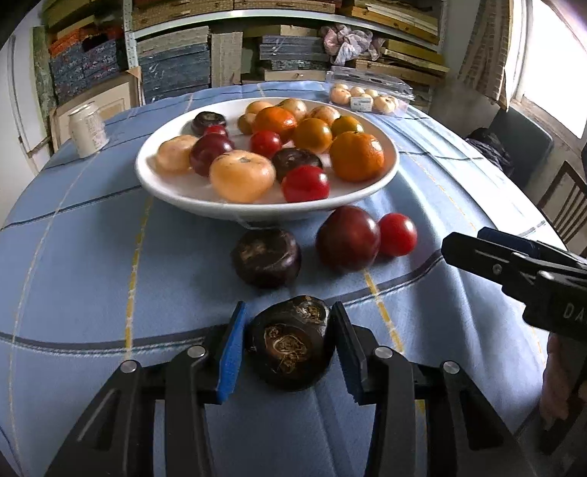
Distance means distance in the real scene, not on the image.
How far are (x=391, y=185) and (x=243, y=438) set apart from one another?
0.242 metres

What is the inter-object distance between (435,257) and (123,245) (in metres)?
0.248

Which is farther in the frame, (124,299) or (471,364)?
(124,299)

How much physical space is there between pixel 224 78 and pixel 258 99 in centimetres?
108.0

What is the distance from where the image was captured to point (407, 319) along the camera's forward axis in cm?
13.1

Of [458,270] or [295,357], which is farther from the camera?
[458,270]

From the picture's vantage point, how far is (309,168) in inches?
6.23

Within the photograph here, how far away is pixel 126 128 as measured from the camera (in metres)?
0.343

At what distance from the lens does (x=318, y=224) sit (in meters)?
0.179

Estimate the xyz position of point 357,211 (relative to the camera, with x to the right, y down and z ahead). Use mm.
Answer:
(39, -17, 139)

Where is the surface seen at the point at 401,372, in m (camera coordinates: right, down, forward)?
(0.035, 0.043, 0.062)

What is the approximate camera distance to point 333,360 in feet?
0.373

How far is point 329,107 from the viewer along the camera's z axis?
0.254 metres

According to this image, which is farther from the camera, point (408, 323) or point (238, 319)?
point (408, 323)

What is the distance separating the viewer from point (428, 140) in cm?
33.9

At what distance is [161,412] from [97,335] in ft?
0.230

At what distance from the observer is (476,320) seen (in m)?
0.127

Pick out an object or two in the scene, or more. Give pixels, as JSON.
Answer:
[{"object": "dark brown water chestnut", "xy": [290, 351]}, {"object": "white oval bowl", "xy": [366, 187]}]
